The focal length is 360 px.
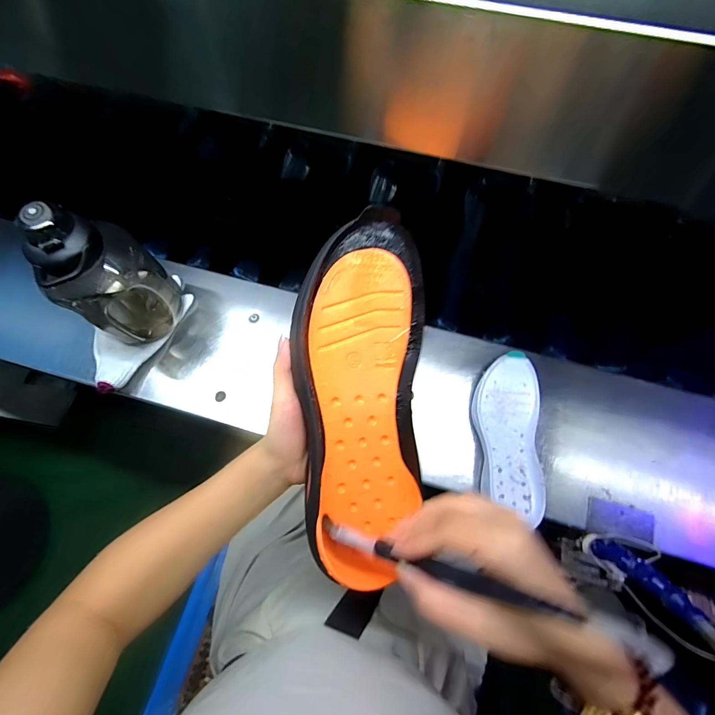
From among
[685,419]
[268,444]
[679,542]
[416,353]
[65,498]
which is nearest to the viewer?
[268,444]

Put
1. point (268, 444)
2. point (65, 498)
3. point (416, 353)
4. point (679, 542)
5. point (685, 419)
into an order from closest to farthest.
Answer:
point (268, 444) < point (416, 353) < point (679, 542) < point (685, 419) < point (65, 498)

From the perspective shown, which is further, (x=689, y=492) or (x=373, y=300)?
(x=689, y=492)

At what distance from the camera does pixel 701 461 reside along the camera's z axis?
0.491m

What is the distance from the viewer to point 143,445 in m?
1.252

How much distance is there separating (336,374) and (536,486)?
0.338 m

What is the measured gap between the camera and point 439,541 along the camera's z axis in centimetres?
21.3

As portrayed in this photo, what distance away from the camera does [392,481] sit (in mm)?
313

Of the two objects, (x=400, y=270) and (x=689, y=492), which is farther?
(x=689, y=492)

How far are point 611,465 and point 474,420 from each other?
19.6 cm

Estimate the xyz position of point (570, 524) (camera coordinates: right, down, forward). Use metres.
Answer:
(0.292, 0.229, 0.490)

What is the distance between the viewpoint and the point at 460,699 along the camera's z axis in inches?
12.36

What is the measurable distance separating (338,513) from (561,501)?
372 millimetres

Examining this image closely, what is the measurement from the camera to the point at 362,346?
0.313m

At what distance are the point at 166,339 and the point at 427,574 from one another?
52.1 cm

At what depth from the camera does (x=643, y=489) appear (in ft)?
1.609

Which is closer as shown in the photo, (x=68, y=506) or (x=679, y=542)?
(x=679, y=542)

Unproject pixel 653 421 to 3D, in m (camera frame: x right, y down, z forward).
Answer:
(0.422, 0.091, 0.510)

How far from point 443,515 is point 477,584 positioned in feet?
0.129

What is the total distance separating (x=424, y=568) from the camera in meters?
0.221

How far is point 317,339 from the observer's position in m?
0.298

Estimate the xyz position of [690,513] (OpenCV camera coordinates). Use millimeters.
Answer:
(443, 208, 476)
